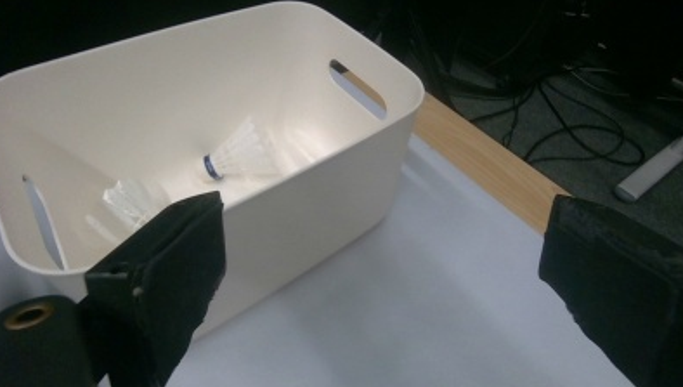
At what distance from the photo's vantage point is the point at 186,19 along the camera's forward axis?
3.794 ft

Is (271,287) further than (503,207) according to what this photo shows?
No

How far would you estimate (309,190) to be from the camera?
229 millimetres

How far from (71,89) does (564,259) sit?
0.328m

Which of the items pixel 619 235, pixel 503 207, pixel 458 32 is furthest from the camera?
pixel 458 32

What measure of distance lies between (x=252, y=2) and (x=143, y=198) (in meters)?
1.116

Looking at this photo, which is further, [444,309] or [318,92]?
[318,92]

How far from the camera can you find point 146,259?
0.205 ft

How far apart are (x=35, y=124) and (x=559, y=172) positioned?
4.652 ft

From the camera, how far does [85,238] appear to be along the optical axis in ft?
0.918

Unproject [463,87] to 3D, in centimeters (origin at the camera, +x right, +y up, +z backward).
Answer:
(50.0, 43.2, -153.4)

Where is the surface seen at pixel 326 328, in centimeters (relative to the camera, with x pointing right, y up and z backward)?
(-1.2, -10.8, -30.2)

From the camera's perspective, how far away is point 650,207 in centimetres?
121.3

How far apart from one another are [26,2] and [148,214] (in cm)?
98.1

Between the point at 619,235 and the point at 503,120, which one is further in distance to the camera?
the point at 503,120

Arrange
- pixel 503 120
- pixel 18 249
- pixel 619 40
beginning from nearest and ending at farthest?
pixel 18 249
pixel 503 120
pixel 619 40

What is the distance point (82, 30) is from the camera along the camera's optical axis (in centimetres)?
101.8

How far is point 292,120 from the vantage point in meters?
0.422

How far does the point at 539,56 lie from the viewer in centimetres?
148.8

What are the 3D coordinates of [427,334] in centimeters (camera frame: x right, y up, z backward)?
(6.9, -11.3, -30.3)

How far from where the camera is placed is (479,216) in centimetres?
38.0

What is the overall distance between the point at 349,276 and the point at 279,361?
8.9cm

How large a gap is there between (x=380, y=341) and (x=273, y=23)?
29.0cm
